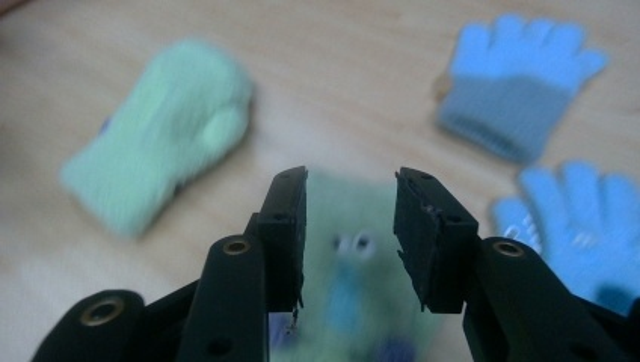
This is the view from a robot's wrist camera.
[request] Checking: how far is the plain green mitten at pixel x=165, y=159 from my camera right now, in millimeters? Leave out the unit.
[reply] 164
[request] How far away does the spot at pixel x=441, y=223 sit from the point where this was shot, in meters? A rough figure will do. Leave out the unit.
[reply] 0.07
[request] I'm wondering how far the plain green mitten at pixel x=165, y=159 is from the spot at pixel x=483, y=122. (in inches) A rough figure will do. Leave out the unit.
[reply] 7
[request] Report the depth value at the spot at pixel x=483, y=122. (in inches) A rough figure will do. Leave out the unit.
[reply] 7
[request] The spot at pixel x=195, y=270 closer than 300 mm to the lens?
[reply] yes
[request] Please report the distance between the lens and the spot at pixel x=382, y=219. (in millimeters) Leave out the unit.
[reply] 169
